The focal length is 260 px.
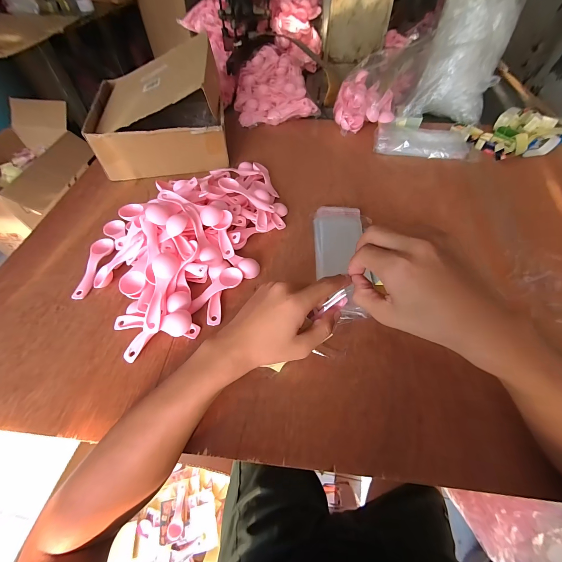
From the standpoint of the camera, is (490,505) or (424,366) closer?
(424,366)

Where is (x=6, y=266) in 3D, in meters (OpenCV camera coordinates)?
(-0.483, -0.026, 0.463)

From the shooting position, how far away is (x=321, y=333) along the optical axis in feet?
0.878

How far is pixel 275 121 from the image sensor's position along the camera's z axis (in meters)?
0.742

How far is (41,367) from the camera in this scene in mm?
350

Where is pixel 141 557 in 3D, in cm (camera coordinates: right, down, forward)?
(-36.3, 71.9, 68.3)

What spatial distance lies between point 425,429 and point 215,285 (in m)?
0.334

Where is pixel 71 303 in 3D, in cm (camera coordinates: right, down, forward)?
(-32.7, 3.5, 41.0)

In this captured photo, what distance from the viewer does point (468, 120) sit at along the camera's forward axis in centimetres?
71.5

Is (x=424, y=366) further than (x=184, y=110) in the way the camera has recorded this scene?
No

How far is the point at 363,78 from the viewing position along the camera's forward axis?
0.697m

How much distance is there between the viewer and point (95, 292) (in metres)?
0.420

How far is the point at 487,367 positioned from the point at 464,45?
2.636 ft

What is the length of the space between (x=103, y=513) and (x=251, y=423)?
15.1 cm

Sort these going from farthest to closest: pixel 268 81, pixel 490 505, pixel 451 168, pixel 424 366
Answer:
1. pixel 268 81
2. pixel 451 168
3. pixel 490 505
4. pixel 424 366

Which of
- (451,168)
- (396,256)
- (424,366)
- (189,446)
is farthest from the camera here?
(451,168)

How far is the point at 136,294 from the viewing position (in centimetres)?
38.5

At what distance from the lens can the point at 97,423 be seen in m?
0.312

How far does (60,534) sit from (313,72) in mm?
1311

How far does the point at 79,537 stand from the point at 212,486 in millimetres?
696

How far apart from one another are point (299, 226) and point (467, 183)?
38.8cm

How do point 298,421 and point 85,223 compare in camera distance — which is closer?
point 298,421

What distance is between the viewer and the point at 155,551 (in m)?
0.682
